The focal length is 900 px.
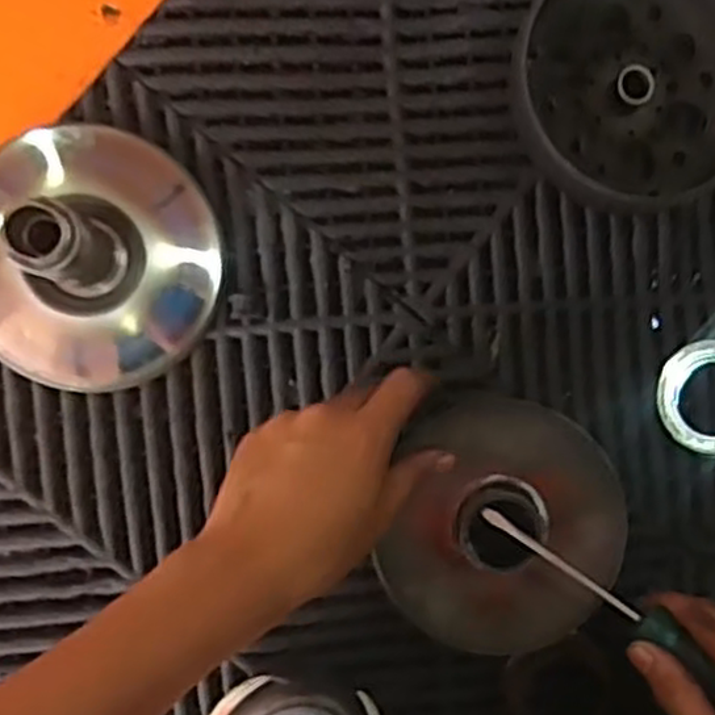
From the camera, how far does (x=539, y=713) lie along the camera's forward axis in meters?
0.473

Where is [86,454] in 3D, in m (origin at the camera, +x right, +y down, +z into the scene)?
(-0.141, 0.052, 0.497)

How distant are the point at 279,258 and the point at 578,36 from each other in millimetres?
201

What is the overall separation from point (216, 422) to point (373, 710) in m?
0.176

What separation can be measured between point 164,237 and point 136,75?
0.279ft

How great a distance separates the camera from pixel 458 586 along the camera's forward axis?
479mm

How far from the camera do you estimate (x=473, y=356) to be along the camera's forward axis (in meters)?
0.490

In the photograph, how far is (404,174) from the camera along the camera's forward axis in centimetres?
50.0

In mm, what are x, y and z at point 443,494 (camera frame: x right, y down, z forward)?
(46, 74, 477)

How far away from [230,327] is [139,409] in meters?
0.064

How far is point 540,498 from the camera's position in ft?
1.573

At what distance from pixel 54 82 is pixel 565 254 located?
0.917 feet

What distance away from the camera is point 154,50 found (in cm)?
50.3

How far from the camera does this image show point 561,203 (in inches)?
19.51

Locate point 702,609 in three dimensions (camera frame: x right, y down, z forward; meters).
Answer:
(0.163, 0.119, 0.402)

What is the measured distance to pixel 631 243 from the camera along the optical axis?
0.498 m

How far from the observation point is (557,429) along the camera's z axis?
0.471 meters

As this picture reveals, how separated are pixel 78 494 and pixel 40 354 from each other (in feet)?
0.247
